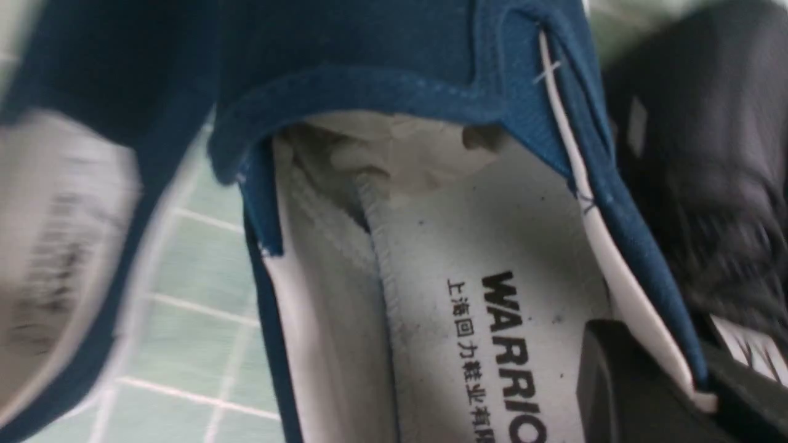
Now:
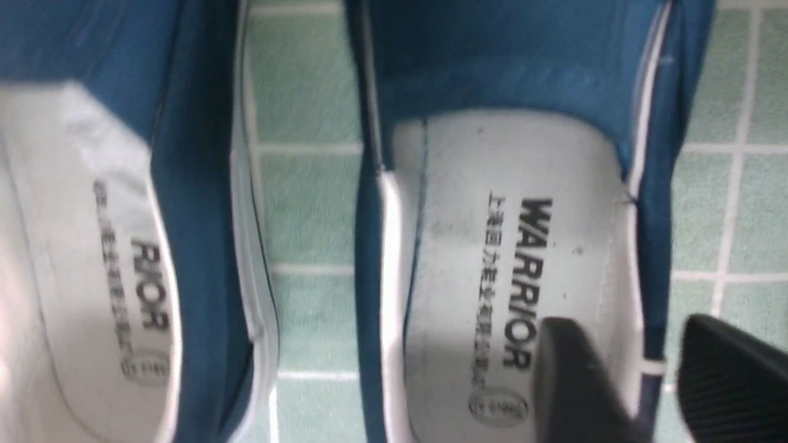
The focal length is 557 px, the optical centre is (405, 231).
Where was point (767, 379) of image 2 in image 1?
on the gripper
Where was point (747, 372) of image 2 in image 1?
on the gripper
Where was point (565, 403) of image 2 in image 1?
on the gripper
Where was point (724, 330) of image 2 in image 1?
on the gripper
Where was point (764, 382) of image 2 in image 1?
on the gripper
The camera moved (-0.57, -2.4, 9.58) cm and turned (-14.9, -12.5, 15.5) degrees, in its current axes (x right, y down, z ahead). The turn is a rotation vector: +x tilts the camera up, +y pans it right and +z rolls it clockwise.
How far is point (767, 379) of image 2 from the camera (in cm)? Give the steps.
Match in image 1: it moves with the camera, so can't triangulate
Depth ≈ 8.7 cm
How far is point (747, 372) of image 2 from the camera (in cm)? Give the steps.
Match in image 1: it moves with the camera, so can't triangulate
Depth ≈ 8.9 cm
